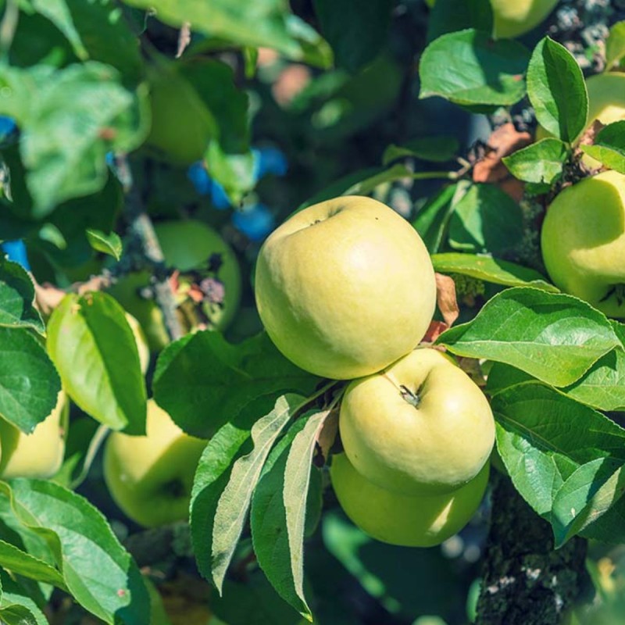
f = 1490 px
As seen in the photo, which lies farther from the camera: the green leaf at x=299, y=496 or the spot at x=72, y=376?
the spot at x=72, y=376

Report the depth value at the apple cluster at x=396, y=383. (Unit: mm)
620 millimeters

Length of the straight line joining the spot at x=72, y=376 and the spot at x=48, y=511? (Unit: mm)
64 millimeters

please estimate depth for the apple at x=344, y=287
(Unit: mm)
599 millimeters

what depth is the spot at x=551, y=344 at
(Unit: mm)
623 millimeters

